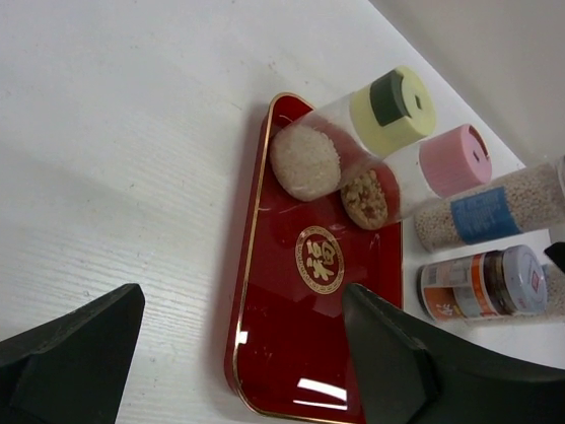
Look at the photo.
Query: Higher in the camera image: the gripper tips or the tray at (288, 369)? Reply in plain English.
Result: The gripper tips are higher in the camera image.
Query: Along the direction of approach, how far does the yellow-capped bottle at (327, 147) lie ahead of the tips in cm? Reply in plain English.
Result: That'd be 14.7 cm.
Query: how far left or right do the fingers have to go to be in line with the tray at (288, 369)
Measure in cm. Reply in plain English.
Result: About 3.0 cm right.
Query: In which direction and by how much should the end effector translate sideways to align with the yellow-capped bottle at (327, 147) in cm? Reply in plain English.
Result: Roughly 5.6 cm right for the yellow-capped bottle at (327, 147).
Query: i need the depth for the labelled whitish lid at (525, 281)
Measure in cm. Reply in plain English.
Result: Maybe 34.1 cm.
